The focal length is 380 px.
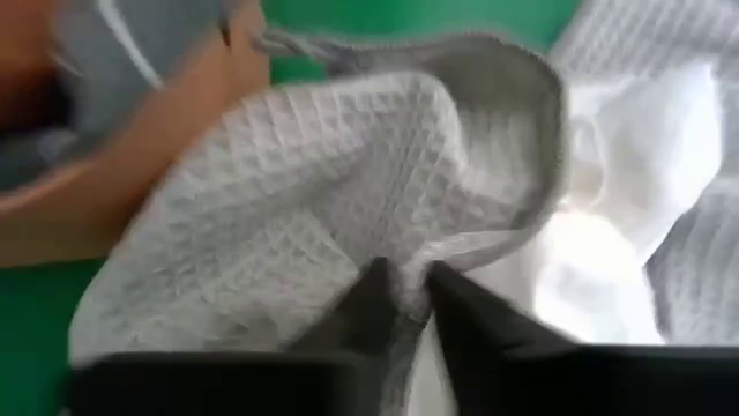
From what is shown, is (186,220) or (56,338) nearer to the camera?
(186,220)

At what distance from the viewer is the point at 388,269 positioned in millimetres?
97

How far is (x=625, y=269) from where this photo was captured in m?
0.122

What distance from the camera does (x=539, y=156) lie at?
0.390ft

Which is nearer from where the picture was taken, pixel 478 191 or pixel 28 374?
pixel 478 191

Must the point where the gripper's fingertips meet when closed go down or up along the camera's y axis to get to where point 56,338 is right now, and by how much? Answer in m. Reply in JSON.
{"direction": "down", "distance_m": 0.044}

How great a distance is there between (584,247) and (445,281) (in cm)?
5.9

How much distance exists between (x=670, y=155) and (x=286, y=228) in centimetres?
12.5

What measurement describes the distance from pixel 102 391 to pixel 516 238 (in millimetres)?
101

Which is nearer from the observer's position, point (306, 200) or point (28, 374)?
point (306, 200)

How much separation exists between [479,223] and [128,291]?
10.2 cm

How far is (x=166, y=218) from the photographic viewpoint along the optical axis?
10.1 cm

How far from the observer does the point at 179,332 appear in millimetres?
107

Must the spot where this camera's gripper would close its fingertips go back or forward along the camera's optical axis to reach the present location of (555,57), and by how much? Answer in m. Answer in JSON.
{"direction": "forward", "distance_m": 0.085}

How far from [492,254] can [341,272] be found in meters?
0.049

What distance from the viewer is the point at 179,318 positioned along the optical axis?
4.26 inches

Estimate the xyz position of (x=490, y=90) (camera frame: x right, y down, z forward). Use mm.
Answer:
(40, -42, 131)

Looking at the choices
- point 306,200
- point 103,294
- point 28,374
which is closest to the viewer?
point 103,294

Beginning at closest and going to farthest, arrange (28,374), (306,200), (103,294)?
(103,294) → (306,200) → (28,374)

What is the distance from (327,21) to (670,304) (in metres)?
0.226

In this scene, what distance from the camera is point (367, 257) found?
0.409 feet

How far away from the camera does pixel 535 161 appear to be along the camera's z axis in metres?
0.119

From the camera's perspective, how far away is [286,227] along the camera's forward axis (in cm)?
12.7

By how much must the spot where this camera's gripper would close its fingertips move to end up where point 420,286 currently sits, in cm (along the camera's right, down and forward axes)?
(0.2, 0.4, 0.2)

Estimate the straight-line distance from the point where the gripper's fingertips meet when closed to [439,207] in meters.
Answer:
0.022

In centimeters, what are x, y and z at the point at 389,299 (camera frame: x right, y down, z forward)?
(0.3, 1.9, 8.0)

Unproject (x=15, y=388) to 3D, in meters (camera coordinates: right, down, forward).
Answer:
(-0.171, 0.085, 0.176)
